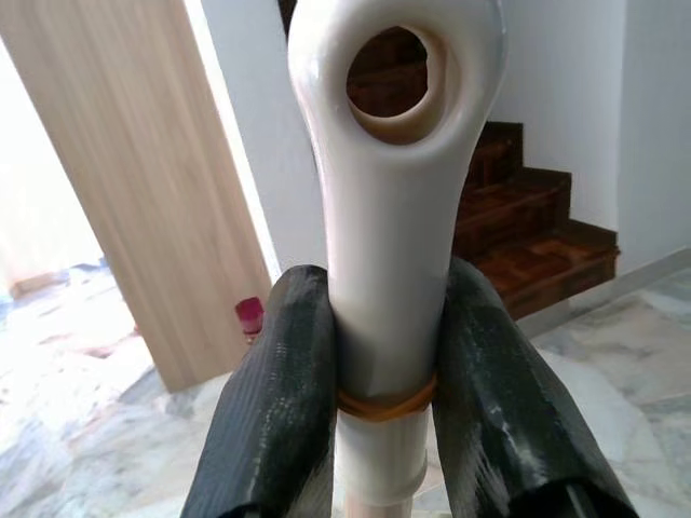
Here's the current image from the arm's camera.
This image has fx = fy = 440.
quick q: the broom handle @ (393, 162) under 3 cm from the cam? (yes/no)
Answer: No
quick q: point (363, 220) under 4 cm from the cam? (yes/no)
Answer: No
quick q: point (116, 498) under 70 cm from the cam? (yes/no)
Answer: No
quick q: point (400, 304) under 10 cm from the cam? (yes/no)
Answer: Yes
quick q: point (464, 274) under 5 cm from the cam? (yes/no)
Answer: No
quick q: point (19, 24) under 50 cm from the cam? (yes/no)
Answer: No
